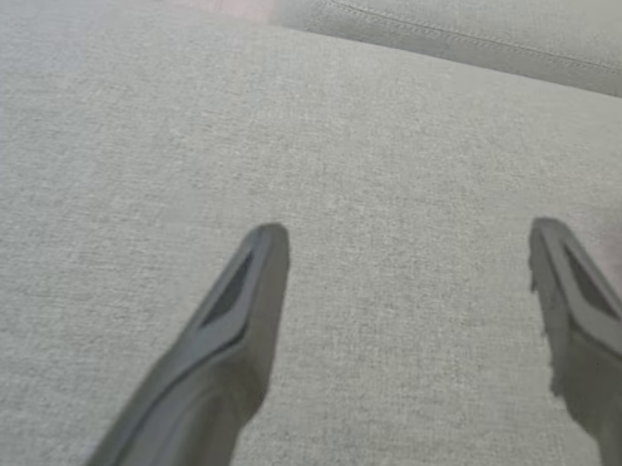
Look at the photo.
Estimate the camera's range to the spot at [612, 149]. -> about 34.8 cm
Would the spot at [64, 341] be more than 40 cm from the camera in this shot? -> no
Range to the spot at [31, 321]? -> about 21.0 cm
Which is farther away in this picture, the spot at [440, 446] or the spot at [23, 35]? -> the spot at [23, 35]
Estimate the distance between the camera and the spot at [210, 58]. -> about 36.6 cm
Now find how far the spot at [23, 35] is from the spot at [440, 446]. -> about 31.6 cm
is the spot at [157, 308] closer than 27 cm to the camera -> yes
